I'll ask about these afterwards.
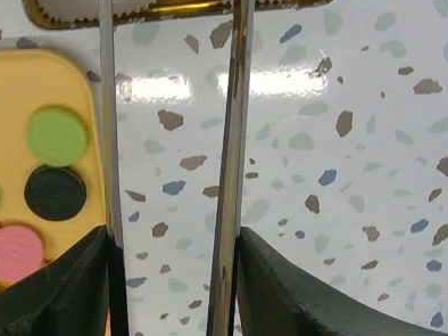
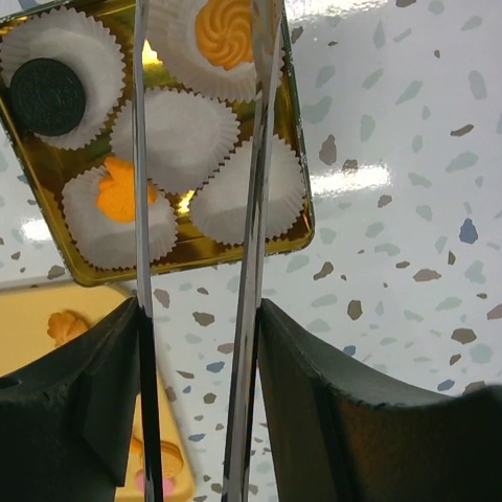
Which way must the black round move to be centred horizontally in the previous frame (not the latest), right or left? right
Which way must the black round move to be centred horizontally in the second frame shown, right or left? right
